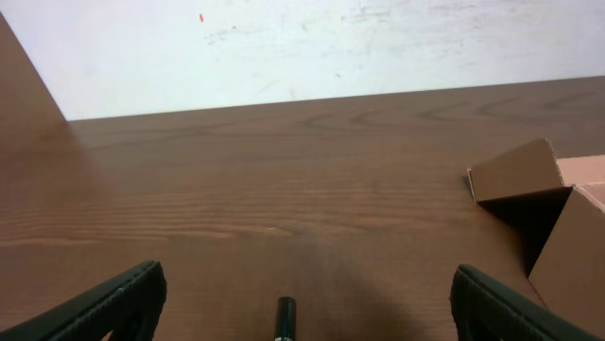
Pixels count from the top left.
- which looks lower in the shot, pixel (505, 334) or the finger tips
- Pixel (505, 334)
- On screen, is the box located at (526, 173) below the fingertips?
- No
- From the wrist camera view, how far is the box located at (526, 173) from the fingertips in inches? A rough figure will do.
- About 9 inches
